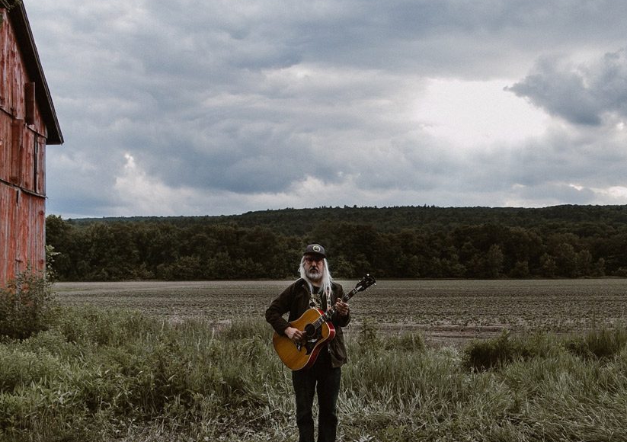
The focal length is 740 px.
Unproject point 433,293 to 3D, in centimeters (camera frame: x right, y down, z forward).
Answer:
(873, 526, 5374)

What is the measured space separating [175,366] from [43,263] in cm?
1201

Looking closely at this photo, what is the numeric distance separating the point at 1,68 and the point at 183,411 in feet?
39.1

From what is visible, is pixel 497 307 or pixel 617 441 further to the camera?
pixel 497 307

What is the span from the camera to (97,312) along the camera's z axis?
60.4ft

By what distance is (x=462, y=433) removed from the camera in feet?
25.9

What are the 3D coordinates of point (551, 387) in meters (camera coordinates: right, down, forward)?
(3.14, 2.20, 9.67)

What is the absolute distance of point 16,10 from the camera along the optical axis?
18572 mm

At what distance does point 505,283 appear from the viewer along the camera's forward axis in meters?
77.4

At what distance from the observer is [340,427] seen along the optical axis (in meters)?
8.38

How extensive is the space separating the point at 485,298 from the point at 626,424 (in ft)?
128

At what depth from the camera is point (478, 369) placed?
1329 cm

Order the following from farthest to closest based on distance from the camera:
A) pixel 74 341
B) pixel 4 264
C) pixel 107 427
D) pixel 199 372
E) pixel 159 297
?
pixel 159 297 > pixel 4 264 > pixel 74 341 > pixel 199 372 > pixel 107 427

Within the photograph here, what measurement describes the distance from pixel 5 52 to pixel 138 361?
11.0 m

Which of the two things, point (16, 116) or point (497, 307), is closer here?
point (16, 116)

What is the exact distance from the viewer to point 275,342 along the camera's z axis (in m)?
7.37

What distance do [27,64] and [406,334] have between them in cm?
1218

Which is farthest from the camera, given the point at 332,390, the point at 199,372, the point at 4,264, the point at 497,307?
the point at 497,307

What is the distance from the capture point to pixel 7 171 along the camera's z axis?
18.0 metres

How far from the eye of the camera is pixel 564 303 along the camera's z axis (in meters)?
39.3

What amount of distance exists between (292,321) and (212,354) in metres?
4.63

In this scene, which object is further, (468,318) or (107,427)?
(468,318)

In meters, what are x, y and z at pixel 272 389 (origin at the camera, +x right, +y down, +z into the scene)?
(-0.55, 2.24, 9.77)
